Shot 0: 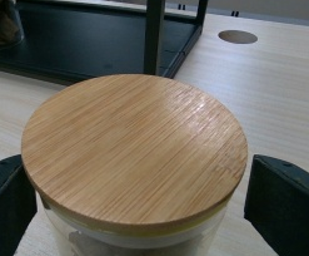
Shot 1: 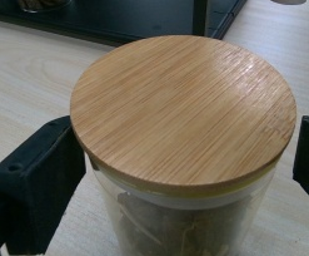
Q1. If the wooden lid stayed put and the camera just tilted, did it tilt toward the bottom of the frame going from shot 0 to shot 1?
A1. Yes

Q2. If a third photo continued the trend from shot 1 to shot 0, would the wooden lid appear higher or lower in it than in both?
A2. Lower

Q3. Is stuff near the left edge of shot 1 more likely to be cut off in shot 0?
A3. Yes

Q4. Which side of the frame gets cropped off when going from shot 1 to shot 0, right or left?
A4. Left

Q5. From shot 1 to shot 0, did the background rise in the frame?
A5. No

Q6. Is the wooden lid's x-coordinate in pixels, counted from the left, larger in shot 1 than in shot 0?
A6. Yes

